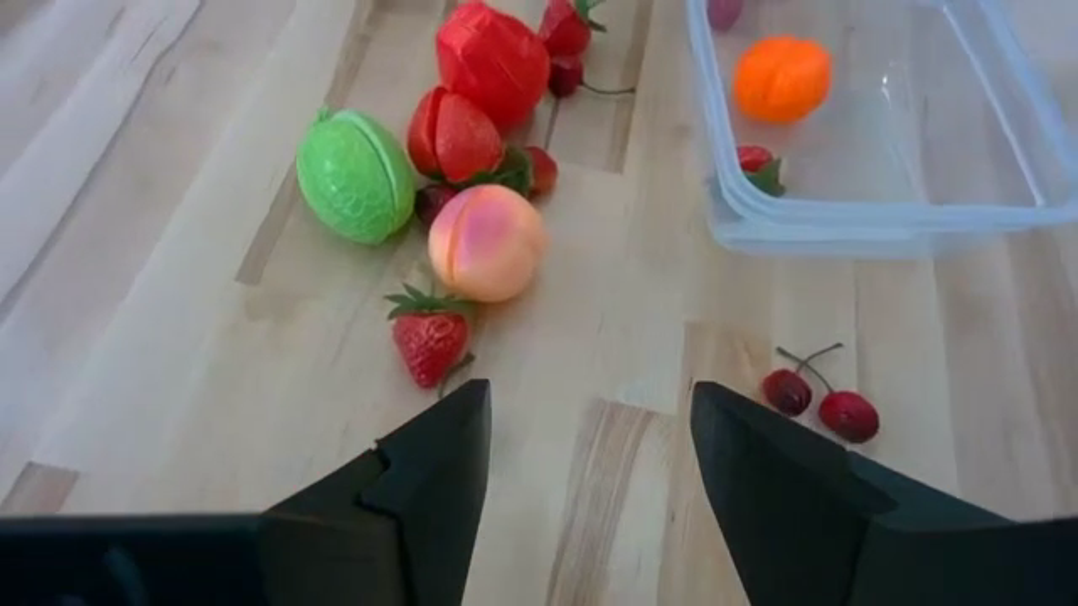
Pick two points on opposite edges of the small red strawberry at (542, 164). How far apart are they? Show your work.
Physical size ≈ 2.4 cm
Edge pixels: (541, 149), (544, 194)
Apparent size = √((544 − 541)² + (194 − 149)²) = 45 px
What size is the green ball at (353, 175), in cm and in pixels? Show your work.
Physical size ≈ 5.9 cm
Edge pixels: (300, 146), (412, 207)
Apparent size = √((412 − 300)² + (207 − 146)²) = 128 px
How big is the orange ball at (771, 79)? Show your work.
Physical size ≈ 4.9 cm
Edge pixels: (735, 79), (829, 79)
Apparent size = 829 − 735 = 94 px
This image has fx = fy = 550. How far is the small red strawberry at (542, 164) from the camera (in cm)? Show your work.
Distance from the camera = focal length × physical size ÷ apparent size = 550 × 2.4 ÷ 45 = 29.3 cm
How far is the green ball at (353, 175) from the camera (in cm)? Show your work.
Distance from the camera = focal length × physical size ÷ apparent size = 550 × 5.9 ÷ 128 = 25.4 cm
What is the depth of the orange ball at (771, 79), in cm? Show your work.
Distance from the camera = focal length × physical size ÷ apparent size = 550 × 4.9 ÷ 94 = 28.7 cm
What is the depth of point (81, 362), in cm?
24.1
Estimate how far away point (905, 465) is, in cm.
25.1
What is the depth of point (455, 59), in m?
0.270
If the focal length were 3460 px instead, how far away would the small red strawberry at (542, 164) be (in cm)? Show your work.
Distance from the camera = focal length × physical size ÷ apparent size = 3460 × 2.4 ÷ 45 = 184.5 cm
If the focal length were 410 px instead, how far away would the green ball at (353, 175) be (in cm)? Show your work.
Distance from the camera = focal length × physical size ÷ apparent size = 410 × 5.9 ÷ 128 = 18.9 cm
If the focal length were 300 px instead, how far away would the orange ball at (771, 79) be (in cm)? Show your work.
Distance from the camera = focal length × physical size ÷ apparent size = 300 × 4.9 ÷ 94 = 15.6 cm
